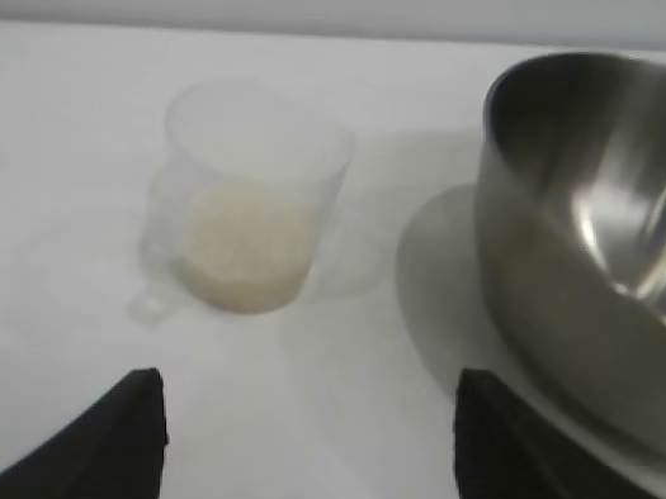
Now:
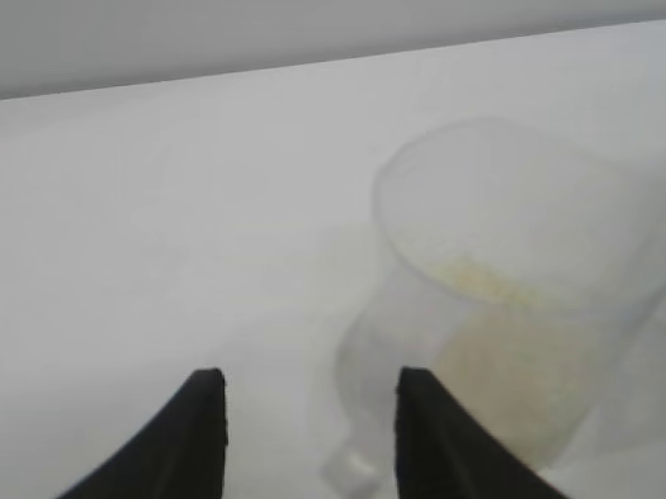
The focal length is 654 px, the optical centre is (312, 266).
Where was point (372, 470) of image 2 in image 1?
[162, 308]
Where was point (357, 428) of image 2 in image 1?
[153, 283]
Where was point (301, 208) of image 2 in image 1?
[118, 132]
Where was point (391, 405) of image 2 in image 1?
[180, 270]
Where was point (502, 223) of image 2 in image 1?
[275, 157]
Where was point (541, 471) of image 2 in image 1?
[278, 311]
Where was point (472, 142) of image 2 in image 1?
[260, 98]
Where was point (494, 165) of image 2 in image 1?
[275, 116]
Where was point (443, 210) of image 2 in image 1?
[232, 144]
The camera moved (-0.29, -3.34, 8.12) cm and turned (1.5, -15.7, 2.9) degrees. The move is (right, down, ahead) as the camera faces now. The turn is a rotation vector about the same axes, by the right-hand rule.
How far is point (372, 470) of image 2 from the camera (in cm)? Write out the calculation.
Match in image 1: (162, 308)
Lens distortion: small
With the camera's turn undone = (162, 308) rotated by (-1.5, 15.7, -2.9) degrees = (346, 327)
Disparity in y = 327 - 470 = -143 px
Pixels from centre = 327 - 266 = 61 px
Depth = (focal length · move down - pixels from centre · move ahead) / disparity = (654 · (-3.34) - 61 · 8.12) / (-143) = (-2184.36 - 495.32) / (-143) = -2679.68 / (-143) = 18.7 cm
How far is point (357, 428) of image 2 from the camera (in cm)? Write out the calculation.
Match in image 1: (153, 283)
Lens distortion: small
With the camera's turn undone = (153, 283) rotated by (-1.5, 15.7, -2.9) degrees = (337, 303)
Disparity in y = 303 - 428 = -125 px
Pixels from centre = 303 - 266 = 37 px
Depth = (focal length · move down - pixels from centre · move ahead) / disparity = (654 · (-3.34) - 37 · 8.12) / (-125) = (-2184.36 - 300.44) / (-125) = -2484.8 / (-125) = 19.9 cm
